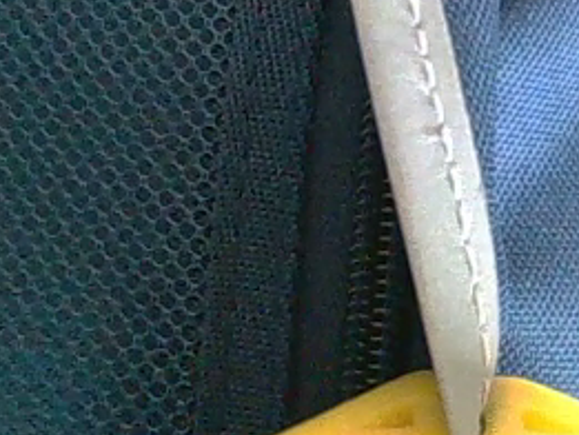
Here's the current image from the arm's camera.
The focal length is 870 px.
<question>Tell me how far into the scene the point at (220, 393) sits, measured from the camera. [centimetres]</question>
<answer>It's about 9.8 centimetres away.</answer>
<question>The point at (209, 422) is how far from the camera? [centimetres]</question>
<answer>The camera is 9.8 centimetres from the point at (209, 422).</answer>
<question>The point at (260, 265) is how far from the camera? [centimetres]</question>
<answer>9.9 centimetres, roughly.</answer>
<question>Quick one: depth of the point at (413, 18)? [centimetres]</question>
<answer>It's about 8.2 centimetres away.</answer>
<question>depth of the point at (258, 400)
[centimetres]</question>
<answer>9.8 centimetres or so.</answer>
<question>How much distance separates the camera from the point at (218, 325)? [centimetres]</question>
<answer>The camera is 9.9 centimetres from the point at (218, 325).</answer>
